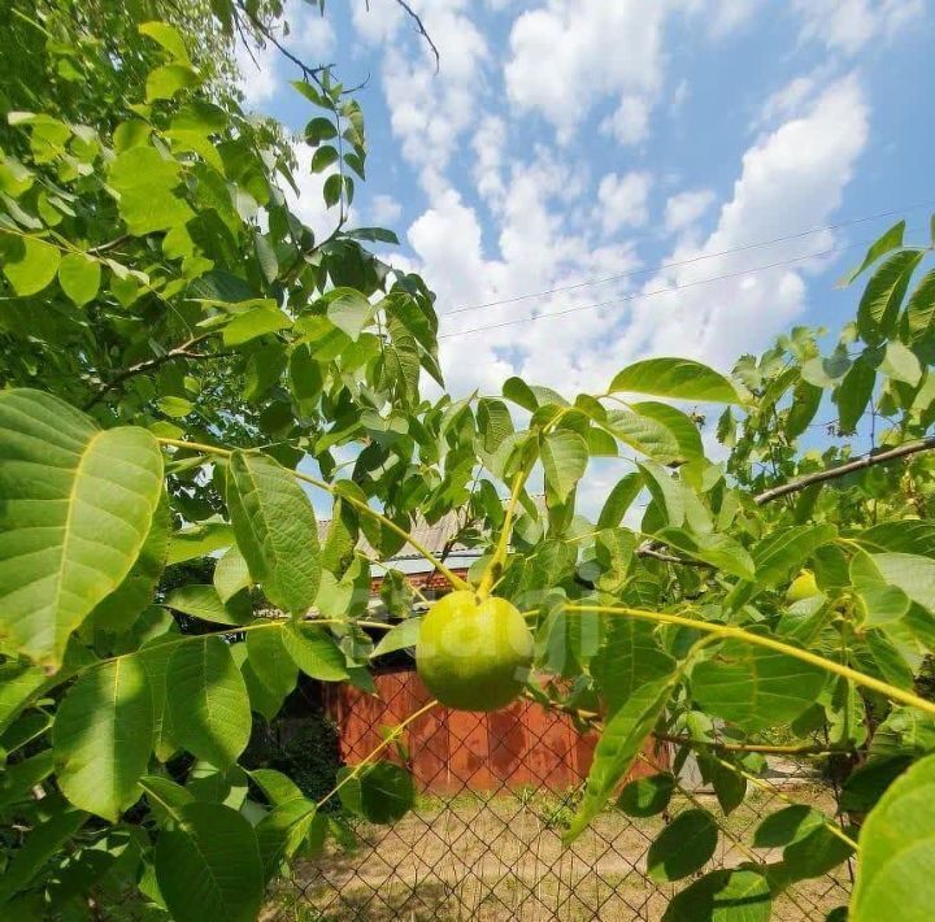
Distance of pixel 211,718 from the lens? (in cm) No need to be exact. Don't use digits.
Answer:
thirty-eight centimetres
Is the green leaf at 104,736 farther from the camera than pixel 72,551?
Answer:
yes
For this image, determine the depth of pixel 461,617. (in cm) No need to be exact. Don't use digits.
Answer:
thirty-seven centimetres
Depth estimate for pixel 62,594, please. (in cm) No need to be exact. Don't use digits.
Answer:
twenty-six centimetres
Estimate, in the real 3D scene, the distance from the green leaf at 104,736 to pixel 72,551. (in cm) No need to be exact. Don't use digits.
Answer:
thirteen centimetres
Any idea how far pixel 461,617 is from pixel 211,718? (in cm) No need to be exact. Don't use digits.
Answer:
thirteen centimetres
